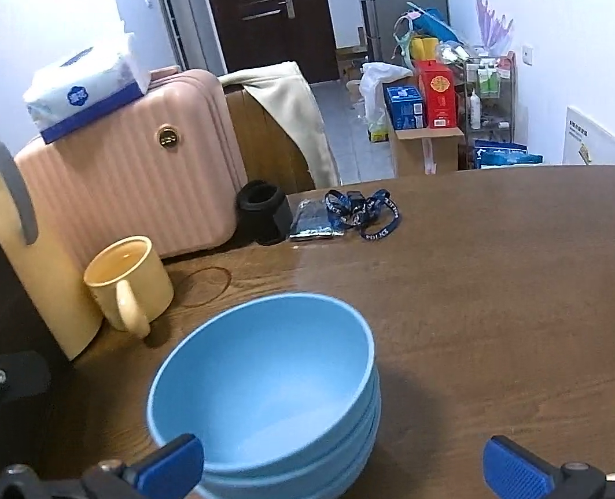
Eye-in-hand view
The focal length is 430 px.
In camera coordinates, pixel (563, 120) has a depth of 143.0 cm.
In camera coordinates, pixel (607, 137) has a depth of 112.6 cm.
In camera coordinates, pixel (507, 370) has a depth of 33.7 cm.
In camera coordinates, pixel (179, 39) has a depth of 352.1 cm.
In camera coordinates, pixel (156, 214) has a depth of 54.6 cm.
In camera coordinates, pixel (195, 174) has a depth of 51.8 cm.
